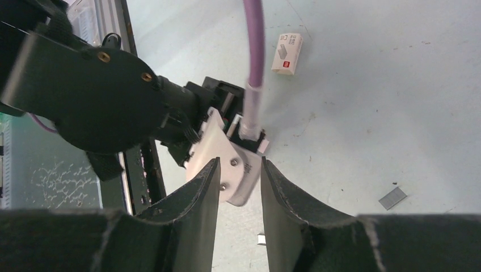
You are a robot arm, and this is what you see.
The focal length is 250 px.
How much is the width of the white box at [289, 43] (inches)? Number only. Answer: 1.3
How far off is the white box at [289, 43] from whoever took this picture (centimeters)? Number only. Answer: 33.7
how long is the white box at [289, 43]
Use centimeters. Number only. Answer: 5.8
